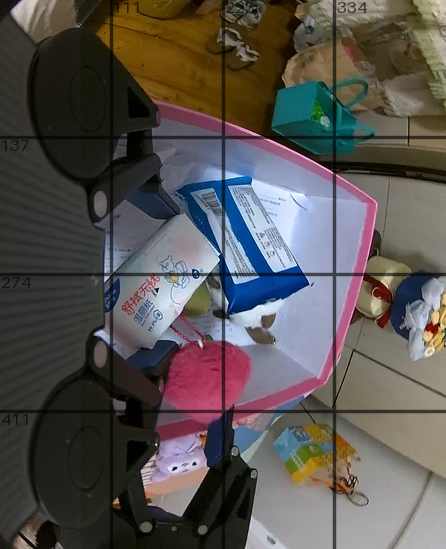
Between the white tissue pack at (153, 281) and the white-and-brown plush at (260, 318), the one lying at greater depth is the white-and-brown plush.
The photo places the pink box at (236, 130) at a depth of 117 mm.
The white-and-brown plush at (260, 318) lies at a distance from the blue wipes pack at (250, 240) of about 76 mm.
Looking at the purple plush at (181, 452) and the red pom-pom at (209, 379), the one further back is the purple plush.
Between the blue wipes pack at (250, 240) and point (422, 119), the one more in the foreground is the blue wipes pack at (250, 240).
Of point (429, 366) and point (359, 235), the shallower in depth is point (359, 235).
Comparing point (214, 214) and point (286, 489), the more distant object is point (286, 489).
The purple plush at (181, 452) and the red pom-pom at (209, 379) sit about 242 mm from each other.
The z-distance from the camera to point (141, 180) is 82 mm.
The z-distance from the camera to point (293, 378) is 257 mm.
